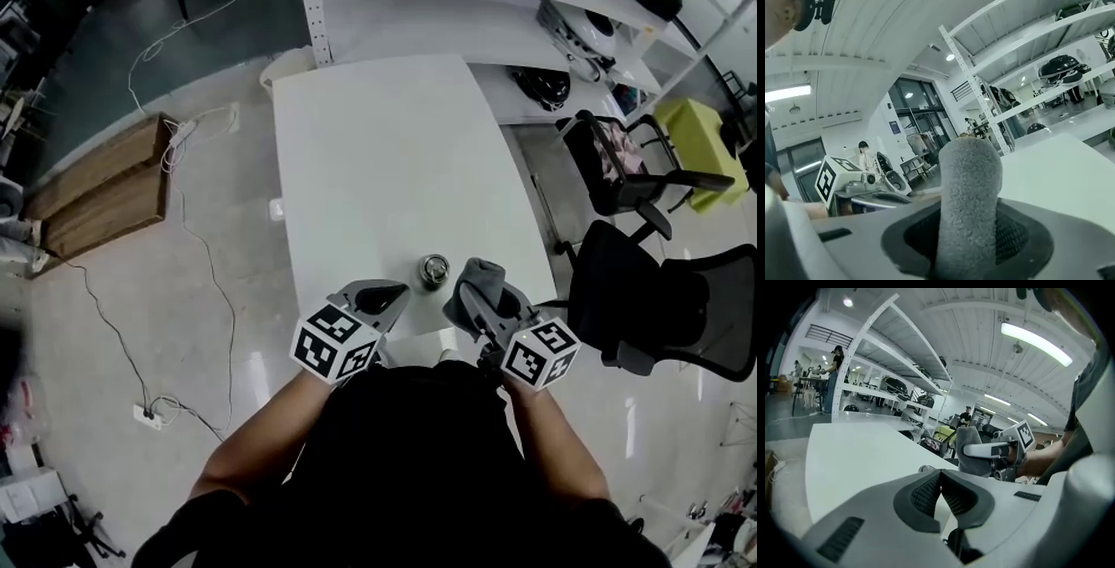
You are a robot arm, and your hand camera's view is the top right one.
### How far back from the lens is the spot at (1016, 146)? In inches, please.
The depth is 41 in.

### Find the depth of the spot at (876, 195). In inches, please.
8 in.

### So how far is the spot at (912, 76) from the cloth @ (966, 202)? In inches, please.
I get 262 in.

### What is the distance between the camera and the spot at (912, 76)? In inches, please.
The depth is 226 in.

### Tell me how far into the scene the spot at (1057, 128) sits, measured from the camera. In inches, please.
About 32 in.

